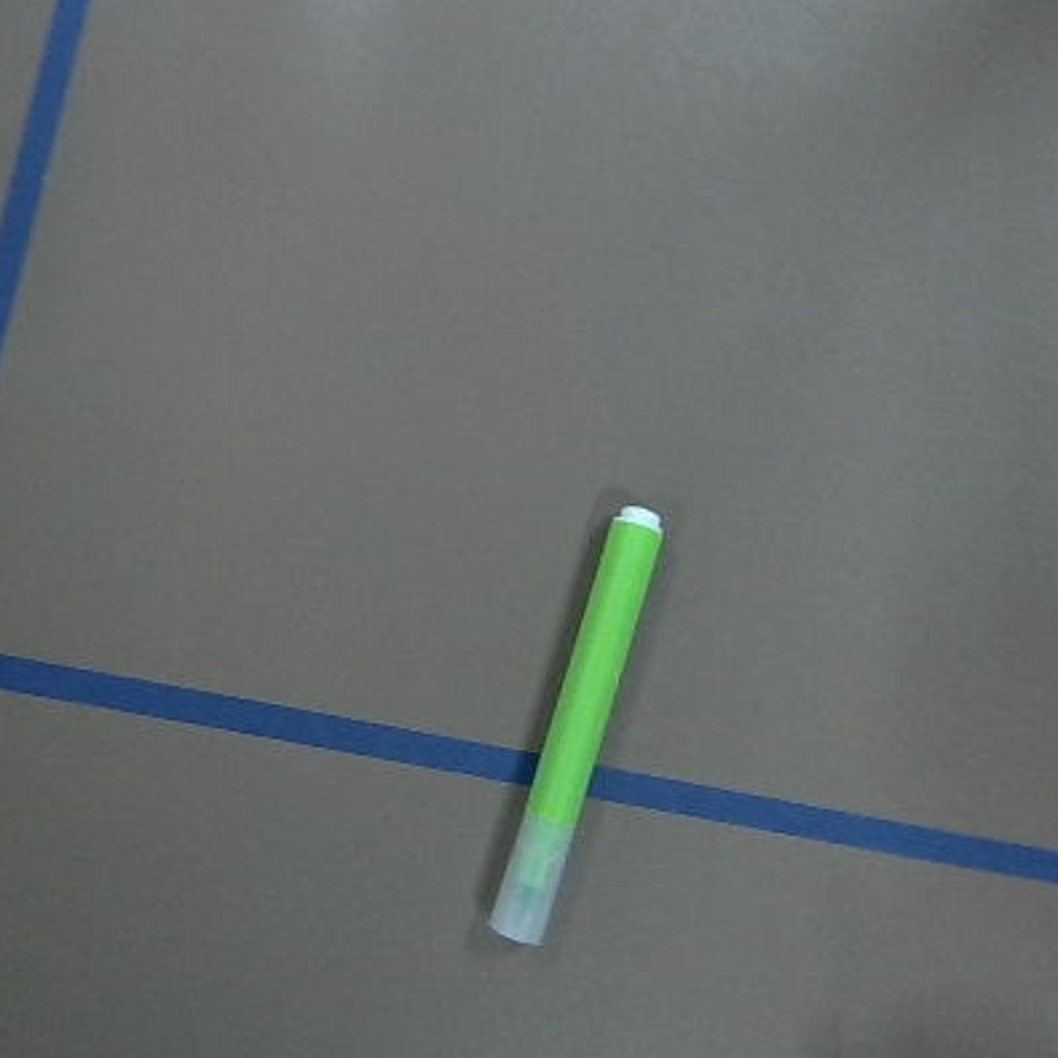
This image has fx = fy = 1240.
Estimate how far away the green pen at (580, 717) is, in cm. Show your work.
True span ≈ 13.0 cm
Endpoints: (512, 940), (644, 509)
Apparent span = √((644 - 512)² + (940 - 509)²) = 451 px
Depth = focal length × true span / apparent span = 1240 × 13.0 / 451 = 35.7 cm
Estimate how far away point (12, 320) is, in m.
0.37
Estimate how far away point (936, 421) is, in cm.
40.5
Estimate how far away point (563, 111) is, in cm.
40.2
